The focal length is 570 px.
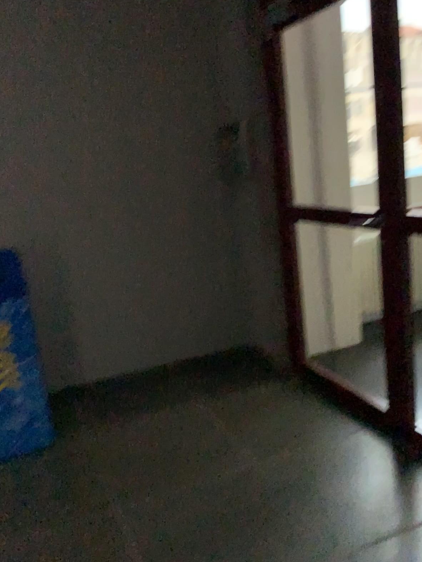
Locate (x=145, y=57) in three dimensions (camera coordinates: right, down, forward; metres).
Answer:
(-0.42, -1.40, 3.61)

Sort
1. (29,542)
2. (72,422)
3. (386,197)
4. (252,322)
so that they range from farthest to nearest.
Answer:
(252,322) → (72,422) → (386,197) → (29,542)

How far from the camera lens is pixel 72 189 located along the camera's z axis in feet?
11.8

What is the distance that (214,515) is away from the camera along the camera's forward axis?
2.34 m

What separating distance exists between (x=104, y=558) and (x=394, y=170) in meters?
1.97

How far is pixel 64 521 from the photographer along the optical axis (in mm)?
2429

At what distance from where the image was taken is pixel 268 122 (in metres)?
3.41

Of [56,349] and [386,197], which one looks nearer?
[386,197]

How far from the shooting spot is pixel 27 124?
11.3ft

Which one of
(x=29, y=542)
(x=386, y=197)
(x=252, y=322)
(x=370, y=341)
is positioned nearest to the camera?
(x=29, y=542)

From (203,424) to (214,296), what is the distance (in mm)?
1119

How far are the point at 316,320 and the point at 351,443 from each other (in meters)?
1.28

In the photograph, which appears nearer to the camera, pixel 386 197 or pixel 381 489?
pixel 381 489

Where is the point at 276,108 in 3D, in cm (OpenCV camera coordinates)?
(38, -101, 336)

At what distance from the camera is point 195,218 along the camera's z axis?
3.91 m

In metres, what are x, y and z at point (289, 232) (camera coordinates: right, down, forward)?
(0.49, -0.30, 3.54)

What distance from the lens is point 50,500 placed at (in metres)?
2.60

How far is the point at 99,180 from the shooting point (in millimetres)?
3635

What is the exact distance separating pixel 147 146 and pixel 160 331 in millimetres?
1242

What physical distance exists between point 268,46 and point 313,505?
7.90 ft

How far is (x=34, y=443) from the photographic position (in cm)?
305

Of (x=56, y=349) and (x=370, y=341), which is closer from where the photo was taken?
(x=56, y=349)

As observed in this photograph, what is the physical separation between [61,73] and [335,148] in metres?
1.77
